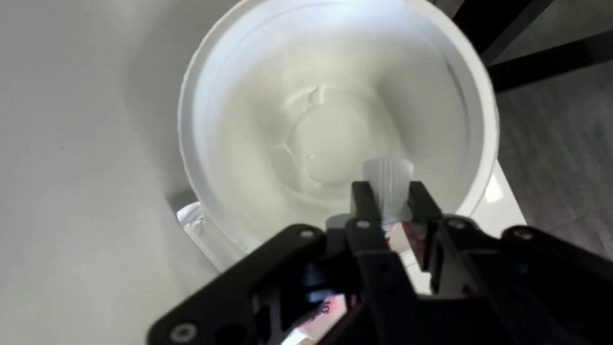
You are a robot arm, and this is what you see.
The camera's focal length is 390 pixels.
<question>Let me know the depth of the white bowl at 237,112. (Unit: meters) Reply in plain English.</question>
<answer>The white bowl at 237,112 lies at roughly 0.219 meters from the camera.</answer>
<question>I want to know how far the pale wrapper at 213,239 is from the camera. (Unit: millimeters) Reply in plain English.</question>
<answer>Measured from the camera, the pale wrapper at 213,239 is 226 millimeters away.</answer>
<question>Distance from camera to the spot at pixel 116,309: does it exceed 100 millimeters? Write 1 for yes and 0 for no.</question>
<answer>1</answer>
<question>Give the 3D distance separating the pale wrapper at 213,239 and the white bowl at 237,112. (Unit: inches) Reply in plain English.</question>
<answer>Measured in 3D, the distance from the pale wrapper at 213,239 to the white bowl at 237,112 is 2.9 inches.</answer>
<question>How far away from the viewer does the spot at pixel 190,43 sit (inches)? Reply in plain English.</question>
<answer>Relative to the camera, the spot at pixel 190,43 sits at a depth of 9.9 inches.</answer>
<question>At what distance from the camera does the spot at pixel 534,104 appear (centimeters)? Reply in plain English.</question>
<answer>From where the picture was taken, the spot at pixel 534,104 is about 118.4 centimeters away.</answer>
